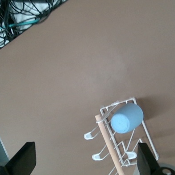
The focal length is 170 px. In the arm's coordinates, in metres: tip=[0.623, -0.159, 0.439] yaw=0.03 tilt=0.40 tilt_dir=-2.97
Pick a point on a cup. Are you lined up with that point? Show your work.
Cup: at (126, 119)
Going straight down, the gripper lands at: (147, 87)
Error right in the picture ≈ -0.030 m
Error up in the picture ≈ -0.060 m
Picture right, in the arm's axes = (cos(yaw), sin(yaw)) = (cos(0.03), sin(0.03)) = (1.000, 0.030)
Picture up, in the arm's axes = (-sin(yaw), cos(yaw)) = (-0.030, 1.000)
Move = error right * picture right + error up * picture up = -0.030 * (1.000, 0.030) + (-0.060) * (-0.030, 1.000) = (-0.028, -0.061) m
Goal = tip + move = (0.623, -0.159) + (-0.028, -0.061) = (0.595, -0.220) m
Length of the move = sqrt((-0.028)^2 + (-0.061)^2) = 0.067 m
Lined up (within 0.02 m)? 0.067 >= 0.02, so no
